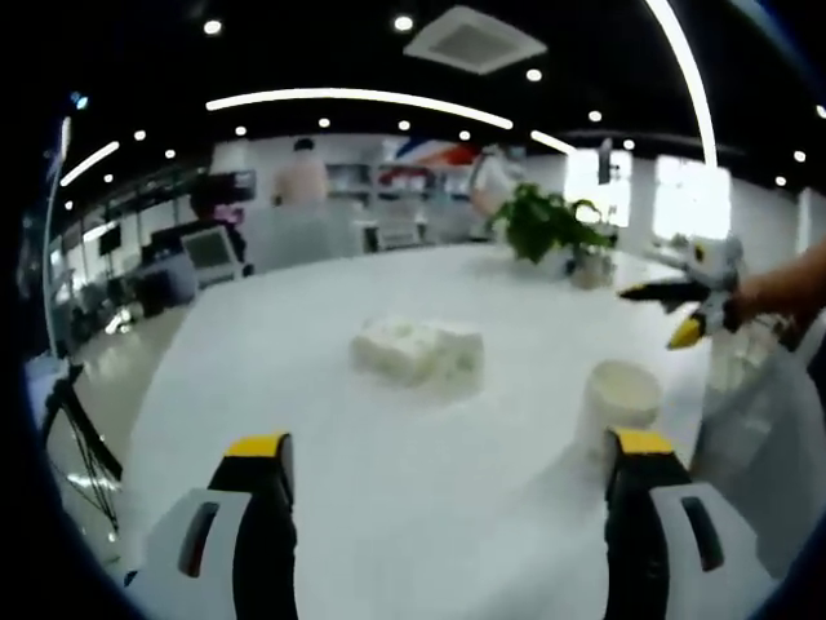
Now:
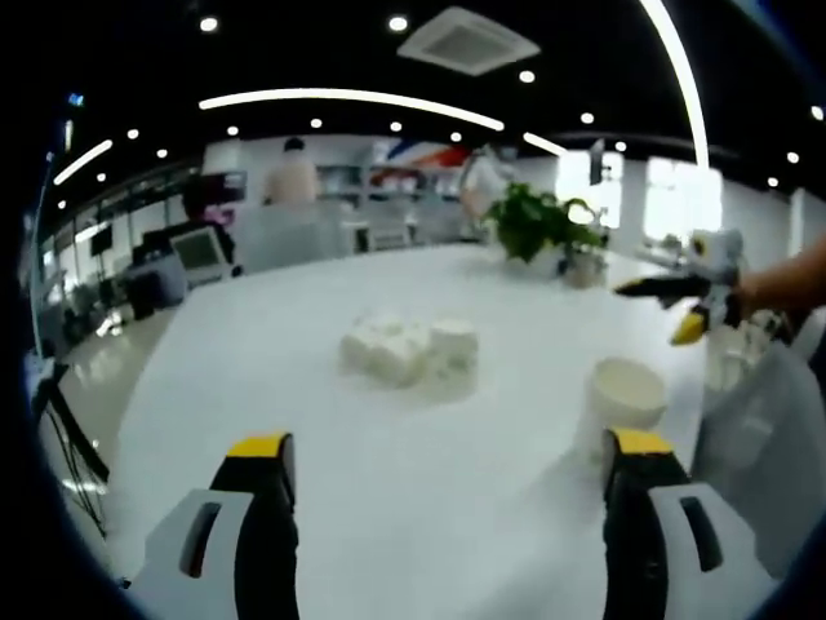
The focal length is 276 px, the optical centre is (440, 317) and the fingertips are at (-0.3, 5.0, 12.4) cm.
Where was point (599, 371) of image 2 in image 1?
[597, 374]
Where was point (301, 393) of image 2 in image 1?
[311, 392]
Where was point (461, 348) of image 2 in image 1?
[467, 349]
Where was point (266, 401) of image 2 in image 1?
[276, 400]
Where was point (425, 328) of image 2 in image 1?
[433, 330]
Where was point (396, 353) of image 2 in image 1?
[406, 353]
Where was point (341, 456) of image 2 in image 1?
[349, 453]
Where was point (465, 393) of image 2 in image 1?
[471, 392]
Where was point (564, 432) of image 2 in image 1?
[566, 431]
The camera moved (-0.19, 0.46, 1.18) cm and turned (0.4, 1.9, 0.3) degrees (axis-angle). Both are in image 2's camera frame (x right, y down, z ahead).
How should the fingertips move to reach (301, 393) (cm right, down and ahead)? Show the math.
In image 1: (311, 392)
Lens distortion: too large to triangulate
Depth by eye ≈ 30.4 cm
Right of the camera ≈ -17.4 cm
Down from the camera ≈ 9.4 cm
From the fingertips = (right, down, depth) − fingertips = (-17.4, 9.4, 30.4) − (-0.3, 5.0, 12.4) = (-17.1, 4.4, 18.0) cm
Between the fingers? no
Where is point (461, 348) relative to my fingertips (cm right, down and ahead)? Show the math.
In image 1: (467, 349)
Lens distortion: small
Without the rotation = (467, 349) rotated by (-0.4, -1.9, -0.3) degrees = (458, 351)
Disparity in x = 458 − 461 = -3 px, too small to triangulate
Depth by eye ≈ 29.0 cm
Right of the camera = (x − centre x) × depth / focal length = (461 − 440) × 29.0 / 276 = 2.2 cm
Down from the camera = (y − centre y) × depth / focal length = (348 − 317) × 29.0 / 276 = 3.3 cm
From the fingertips = (right, down, depth) − fingertips = (2.2, 3.3, 29.0) − (-0.3, 5.0, 12.4) = (2.5, -1.7, 16.6) cm
Between the fingers? no
